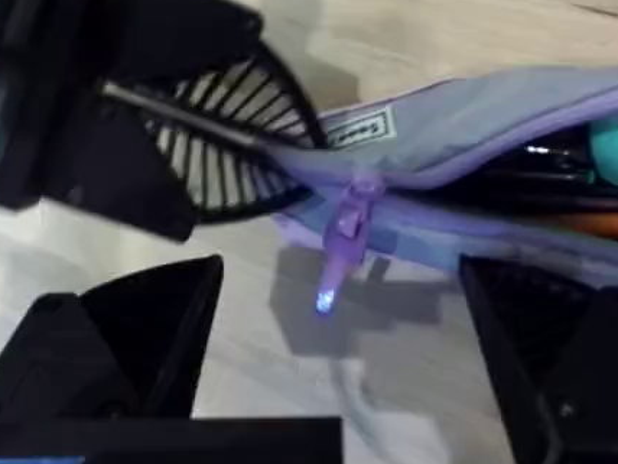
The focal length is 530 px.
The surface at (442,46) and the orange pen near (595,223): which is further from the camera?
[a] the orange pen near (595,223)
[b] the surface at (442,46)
[b] the surface at (442,46)

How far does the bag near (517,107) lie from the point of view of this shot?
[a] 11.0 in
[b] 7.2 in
[b] 7.2 in

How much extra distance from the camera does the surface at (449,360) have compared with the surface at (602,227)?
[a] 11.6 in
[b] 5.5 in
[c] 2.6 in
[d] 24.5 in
[c] 2.6 in

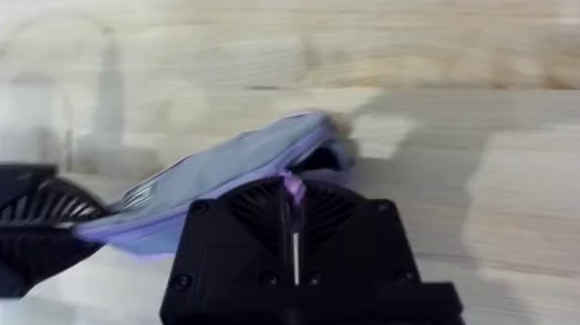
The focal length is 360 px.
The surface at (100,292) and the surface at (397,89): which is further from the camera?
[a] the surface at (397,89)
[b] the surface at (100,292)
[b] the surface at (100,292)

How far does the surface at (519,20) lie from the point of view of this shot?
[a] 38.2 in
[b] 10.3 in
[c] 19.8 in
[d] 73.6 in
[b] 10.3 in

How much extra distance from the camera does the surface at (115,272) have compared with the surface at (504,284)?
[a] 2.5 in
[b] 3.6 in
[b] 3.6 in

